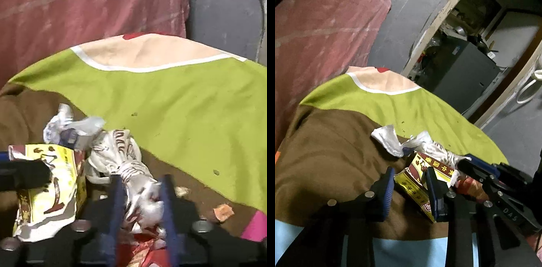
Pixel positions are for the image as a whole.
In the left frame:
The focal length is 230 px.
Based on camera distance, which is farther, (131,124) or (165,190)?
(131,124)

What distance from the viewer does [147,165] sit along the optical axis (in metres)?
0.173

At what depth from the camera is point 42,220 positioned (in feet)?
0.417

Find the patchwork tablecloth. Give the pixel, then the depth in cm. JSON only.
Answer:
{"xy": [253, 115], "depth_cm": 19.9}

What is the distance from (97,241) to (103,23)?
35.4 cm

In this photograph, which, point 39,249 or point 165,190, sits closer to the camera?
point 39,249

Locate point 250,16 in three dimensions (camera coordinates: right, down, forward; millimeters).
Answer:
(307, -304, 500)

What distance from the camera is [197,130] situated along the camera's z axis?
194 mm

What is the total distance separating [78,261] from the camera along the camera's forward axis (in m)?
0.065

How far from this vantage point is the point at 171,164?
17.2cm

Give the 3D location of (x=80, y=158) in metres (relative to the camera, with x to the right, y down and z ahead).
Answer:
(-0.037, 0.017, 0.158)

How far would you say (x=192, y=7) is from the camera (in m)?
0.580

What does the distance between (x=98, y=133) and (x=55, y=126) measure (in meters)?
0.032

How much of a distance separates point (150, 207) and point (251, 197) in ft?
0.256

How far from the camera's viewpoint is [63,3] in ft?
0.928

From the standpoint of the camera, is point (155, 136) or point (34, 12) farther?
point (34, 12)

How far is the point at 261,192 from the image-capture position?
0.468 ft

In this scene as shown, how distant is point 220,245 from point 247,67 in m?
0.247
